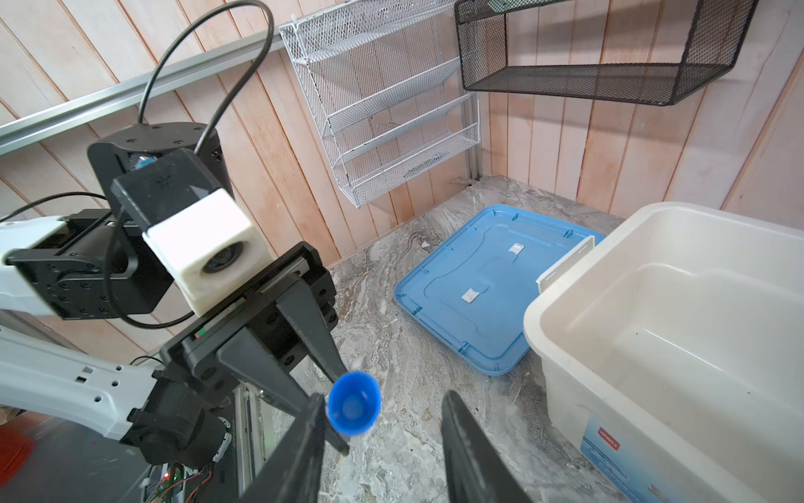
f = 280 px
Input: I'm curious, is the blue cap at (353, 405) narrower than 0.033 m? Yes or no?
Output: Yes.
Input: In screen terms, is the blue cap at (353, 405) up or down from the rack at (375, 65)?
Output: down
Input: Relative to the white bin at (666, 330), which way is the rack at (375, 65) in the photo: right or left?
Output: left
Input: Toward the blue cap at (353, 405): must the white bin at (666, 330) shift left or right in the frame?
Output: left
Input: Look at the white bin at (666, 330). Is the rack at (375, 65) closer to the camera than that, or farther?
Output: farther
